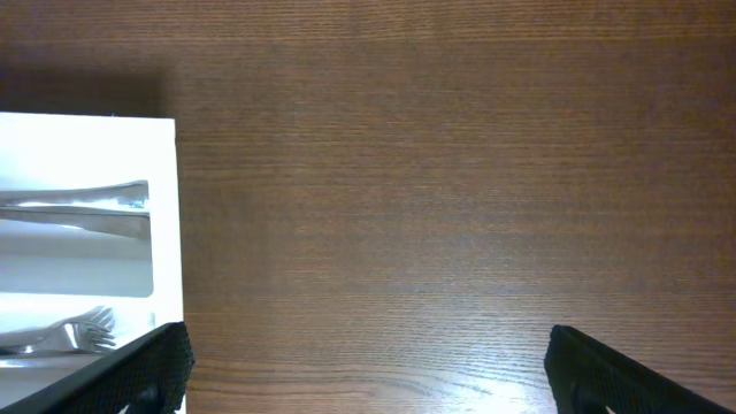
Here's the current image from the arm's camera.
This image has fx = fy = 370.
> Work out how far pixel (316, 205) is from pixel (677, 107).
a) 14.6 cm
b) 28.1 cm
b)
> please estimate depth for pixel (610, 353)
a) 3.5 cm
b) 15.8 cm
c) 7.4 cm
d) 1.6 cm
c)
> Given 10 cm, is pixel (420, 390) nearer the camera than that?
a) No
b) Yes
a)
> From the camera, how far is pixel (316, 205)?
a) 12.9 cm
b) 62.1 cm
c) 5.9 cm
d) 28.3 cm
d)
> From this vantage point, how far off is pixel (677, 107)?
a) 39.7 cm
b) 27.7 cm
b)
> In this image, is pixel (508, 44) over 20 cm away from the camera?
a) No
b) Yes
b)
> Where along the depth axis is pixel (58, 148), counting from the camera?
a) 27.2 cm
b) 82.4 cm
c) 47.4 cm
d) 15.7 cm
a)
